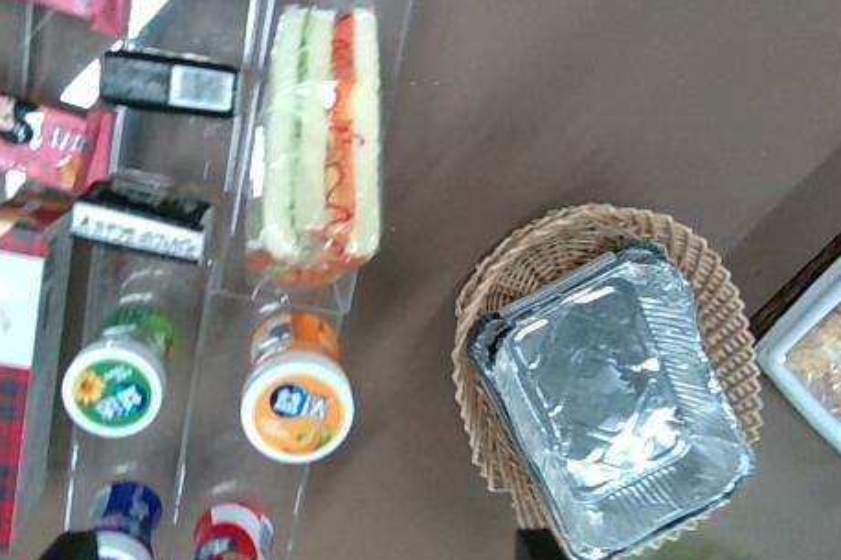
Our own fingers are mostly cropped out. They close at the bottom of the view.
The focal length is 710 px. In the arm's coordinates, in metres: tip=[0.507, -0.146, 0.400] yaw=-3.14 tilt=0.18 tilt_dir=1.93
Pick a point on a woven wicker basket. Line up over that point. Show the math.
Woven wicker basket: pixel (560, 250)
Going straight down, the gripper lands at: (312, 206)
Error right in the picture ≈ 0.194 m
Error up in the picture ≈ -0.040 m
Picture right, in the arm's axes = (cos(yaw), sin(yaw)) = (cos(-3.14), sin(-3.14)) = (-1.000, -0.002)
Picture up, in the arm's axes = (-sin(yaw), cos(yaw)) = (0.002, -1.000)
Move = error right × picture right + error up × picture up = 0.194 × (-1.000, -0.002) + (-0.040) × (0.002, -1.000) = (-0.194, 0.040) m
Goal = tip + move = (0.507, -0.146) + (-0.194, 0.040) = (0.313, -0.106) m
Length of the move = √((-0.194)² + 0.040²) = 0.198 m
Lined up before the move (within 0.02 m)? 0.198 ≥ 0.02, so no
